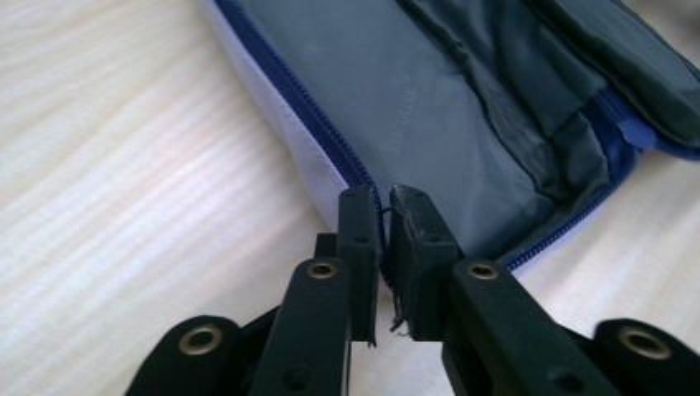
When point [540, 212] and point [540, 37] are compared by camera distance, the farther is point [540, 37].
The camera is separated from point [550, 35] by 180 millimetres.
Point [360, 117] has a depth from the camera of 166 millimetres.
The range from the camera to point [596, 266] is 152 millimetres.
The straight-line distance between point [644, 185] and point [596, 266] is 54 millimetres.
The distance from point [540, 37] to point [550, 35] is 5 millimetres.
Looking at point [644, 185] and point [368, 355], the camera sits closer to point [368, 355].
